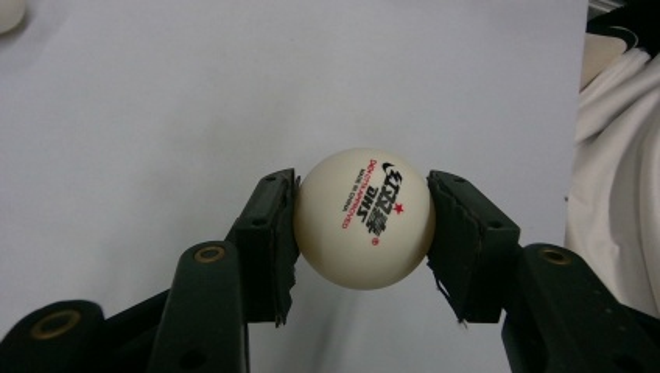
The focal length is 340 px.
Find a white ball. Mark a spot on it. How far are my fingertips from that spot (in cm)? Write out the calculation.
Where the fingertips would meet: at (360, 206), depth ≈ 11.2 cm
White ball: at (363, 212), depth ≈ 7.1 cm
Ahead = object depth - fingertip depth = 7.1 - 11.2 = -4.1 cm
Right of the fingertips ≈ -0.3 cm
Down from the fingertips ≈ -0.1 cm
Straight-line distance = √(ahead² + right² + down²) = √((-4.1)² + (-0.3)² + (-0.1)²) = 4.1 cm
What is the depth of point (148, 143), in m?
0.166
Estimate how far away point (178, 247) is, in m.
0.152
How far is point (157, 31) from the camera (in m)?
0.186
